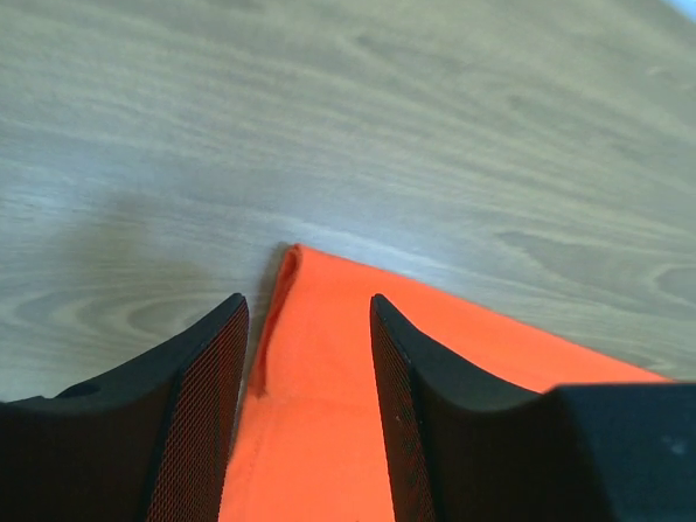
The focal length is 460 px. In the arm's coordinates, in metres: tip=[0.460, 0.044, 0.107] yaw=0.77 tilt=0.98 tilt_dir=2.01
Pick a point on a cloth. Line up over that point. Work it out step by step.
Cloth: at (307, 463)
Going straight down, the gripper lands at: (235, 282)
Error right in the picture ≈ 0.041 m
Error up in the picture ≈ -0.103 m
Picture right, in the arm's axes = (cos(yaw), sin(yaw)) = (cos(0.77), sin(0.77)) = (0.718, 0.696)
Picture up, in the arm's axes = (-sin(yaw), cos(yaw)) = (-0.696, 0.718)
Move = error right × picture right + error up × picture up = 0.041 × (0.718, 0.696) + (-0.103) × (-0.696, 0.718) = (0.101, -0.045) m
Goal = tip + move = (0.460, 0.044) + (0.101, -0.045) = (0.561, -0.001) m
Length of the move = √(0.101² + (-0.045)²) = 0.111 m
Lined up already (within 0.02 m)? 0.111 ≥ 0.02, so no
